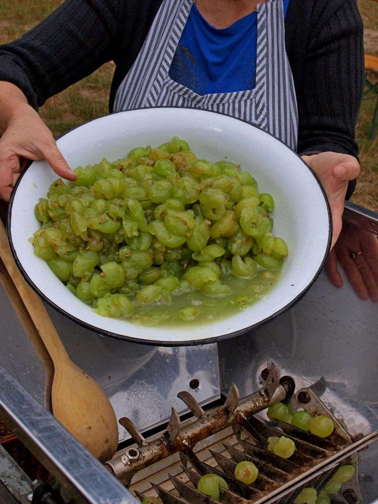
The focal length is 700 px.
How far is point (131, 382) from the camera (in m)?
0.90
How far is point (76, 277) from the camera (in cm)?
77.4
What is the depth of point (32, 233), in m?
0.78
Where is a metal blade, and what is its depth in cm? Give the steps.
Pixel: (299, 444)
Edges: (249, 421), (328, 456)
Span in the image = √((328 - 249)² + (456 - 421)²) = 86 px
Real span ≈ 9.9 cm
Depth = focal length × real span / span in the image = 700 × 9.9 / 86 = 80.6 cm
